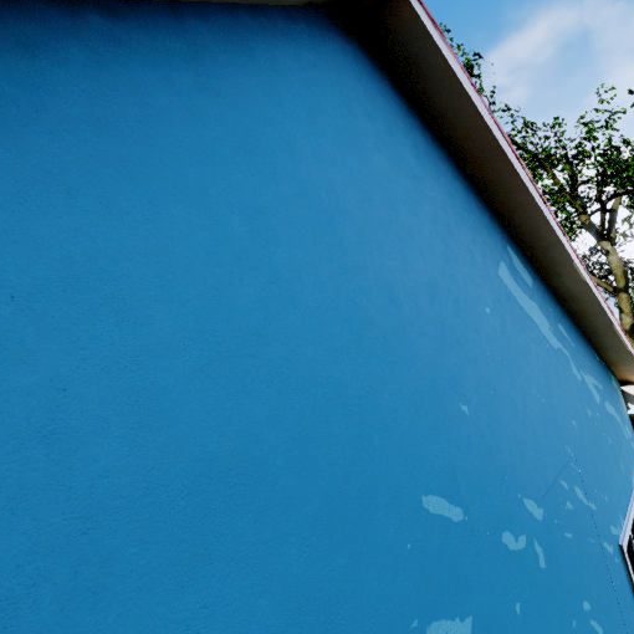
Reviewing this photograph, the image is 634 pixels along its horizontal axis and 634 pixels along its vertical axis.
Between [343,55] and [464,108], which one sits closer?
[343,55]

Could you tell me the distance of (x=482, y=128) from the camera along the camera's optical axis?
2755 millimetres

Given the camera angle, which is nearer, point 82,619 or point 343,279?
point 82,619

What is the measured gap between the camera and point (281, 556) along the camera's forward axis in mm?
1121

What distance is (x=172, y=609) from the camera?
881 millimetres

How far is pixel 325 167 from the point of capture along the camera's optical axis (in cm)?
170

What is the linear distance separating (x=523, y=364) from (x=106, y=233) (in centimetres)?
293

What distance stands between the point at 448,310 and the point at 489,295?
0.72 metres

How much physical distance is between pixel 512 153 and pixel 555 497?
7.99 feet

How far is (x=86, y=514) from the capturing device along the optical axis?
2.60ft

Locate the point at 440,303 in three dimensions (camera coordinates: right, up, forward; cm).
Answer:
(67, 8, 223)

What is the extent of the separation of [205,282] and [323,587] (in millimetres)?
950

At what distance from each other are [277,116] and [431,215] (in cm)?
124

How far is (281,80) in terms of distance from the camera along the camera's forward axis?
161cm

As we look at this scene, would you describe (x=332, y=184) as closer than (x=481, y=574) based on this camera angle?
Yes

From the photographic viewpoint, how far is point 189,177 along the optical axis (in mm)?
1154

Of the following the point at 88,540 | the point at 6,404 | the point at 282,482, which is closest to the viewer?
the point at 6,404

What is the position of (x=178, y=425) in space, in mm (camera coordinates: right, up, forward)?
(-345, -266, 974)

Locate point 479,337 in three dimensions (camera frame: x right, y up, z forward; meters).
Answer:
(0.98, -0.12, 2.52)

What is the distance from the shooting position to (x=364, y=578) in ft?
4.40

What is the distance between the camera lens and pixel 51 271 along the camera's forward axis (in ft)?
2.71

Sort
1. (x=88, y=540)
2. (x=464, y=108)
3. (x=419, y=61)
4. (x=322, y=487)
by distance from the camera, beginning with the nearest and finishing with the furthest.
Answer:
(x=88, y=540) → (x=322, y=487) → (x=419, y=61) → (x=464, y=108)

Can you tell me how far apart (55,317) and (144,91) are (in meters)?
0.72
